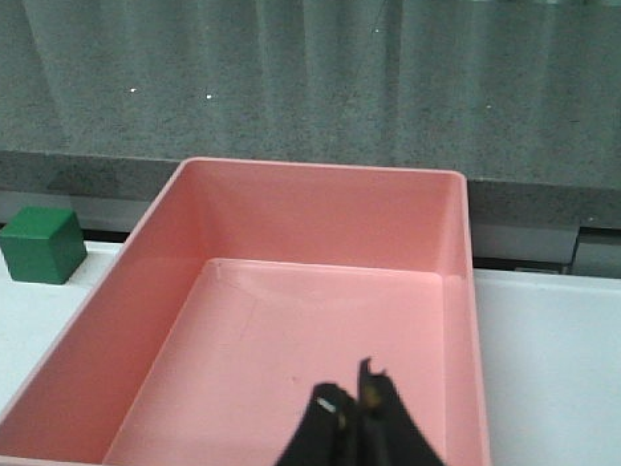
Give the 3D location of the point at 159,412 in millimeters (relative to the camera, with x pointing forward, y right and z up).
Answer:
(460, -105, -125)

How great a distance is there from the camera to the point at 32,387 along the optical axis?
352 mm

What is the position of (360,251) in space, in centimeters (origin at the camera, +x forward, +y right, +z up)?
(58.3, 4.5, -1.7)

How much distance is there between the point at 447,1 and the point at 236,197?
62.8cm

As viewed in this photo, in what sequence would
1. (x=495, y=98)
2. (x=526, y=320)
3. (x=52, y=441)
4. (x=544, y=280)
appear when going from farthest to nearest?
(x=495, y=98), (x=544, y=280), (x=526, y=320), (x=52, y=441)

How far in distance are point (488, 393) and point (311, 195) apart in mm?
217

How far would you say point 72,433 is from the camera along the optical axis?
0.39 m

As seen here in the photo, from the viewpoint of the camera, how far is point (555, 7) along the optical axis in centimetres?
99.9

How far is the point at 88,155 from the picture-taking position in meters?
0.59

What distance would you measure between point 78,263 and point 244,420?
25.2 cm

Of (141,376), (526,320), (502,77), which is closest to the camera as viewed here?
(141,376)

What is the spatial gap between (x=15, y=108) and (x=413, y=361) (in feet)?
1.55

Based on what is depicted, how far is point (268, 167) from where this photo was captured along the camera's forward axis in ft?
1.81

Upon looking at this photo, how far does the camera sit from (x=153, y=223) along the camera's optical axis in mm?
493

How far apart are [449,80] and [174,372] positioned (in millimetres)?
462

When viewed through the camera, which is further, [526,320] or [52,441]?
[526,320]

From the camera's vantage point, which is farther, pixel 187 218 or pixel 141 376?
pixel 187 218

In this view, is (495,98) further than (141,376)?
Yes

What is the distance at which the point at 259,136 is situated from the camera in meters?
0.63

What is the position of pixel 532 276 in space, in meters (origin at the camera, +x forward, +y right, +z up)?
(0.582, 0.201, -0.040)

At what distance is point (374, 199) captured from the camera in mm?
552

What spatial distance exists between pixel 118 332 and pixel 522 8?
82.3 centimetres

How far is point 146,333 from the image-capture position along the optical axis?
1.598 feet
